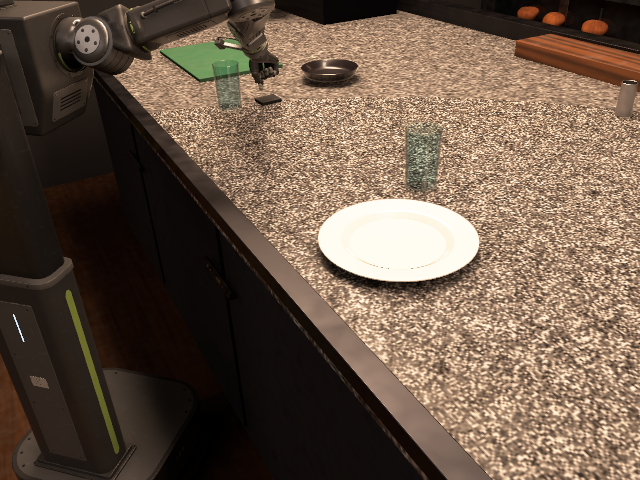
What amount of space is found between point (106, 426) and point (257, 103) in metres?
0.934

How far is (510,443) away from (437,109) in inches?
41.68

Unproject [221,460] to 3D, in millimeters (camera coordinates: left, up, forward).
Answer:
(317, -709, 1930)

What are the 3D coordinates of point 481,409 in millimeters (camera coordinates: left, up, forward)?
(-183, -193, 682)

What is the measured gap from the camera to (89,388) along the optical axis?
1451 millimetres

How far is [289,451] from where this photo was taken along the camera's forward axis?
4.949ft

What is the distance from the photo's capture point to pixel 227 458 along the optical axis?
1935 millimetres

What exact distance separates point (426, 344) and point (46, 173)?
136.80 inches

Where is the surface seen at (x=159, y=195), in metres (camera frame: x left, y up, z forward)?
(0.565, 0.157, 2.113)

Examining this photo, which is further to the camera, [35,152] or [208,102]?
[35,152]

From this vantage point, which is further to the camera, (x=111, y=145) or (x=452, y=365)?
(x=111, y=145)

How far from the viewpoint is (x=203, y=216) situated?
1.617 m

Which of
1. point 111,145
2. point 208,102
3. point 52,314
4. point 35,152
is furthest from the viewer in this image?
point 35,152

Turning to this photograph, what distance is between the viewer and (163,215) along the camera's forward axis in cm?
215.4

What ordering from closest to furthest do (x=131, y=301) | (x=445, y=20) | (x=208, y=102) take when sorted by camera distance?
(x=208, y=102), (x=445, y=20), (x=131, y=301)

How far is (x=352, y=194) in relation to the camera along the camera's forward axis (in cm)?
115.0

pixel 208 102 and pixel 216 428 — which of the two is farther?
pixel 216 428

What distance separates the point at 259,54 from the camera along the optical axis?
148.1 cm

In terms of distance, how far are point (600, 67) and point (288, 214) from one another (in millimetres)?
1111

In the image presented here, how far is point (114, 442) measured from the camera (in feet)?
5.192

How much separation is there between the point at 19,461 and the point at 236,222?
111.0 centimetres

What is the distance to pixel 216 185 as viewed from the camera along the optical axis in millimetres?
1184

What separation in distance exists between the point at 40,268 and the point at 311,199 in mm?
605
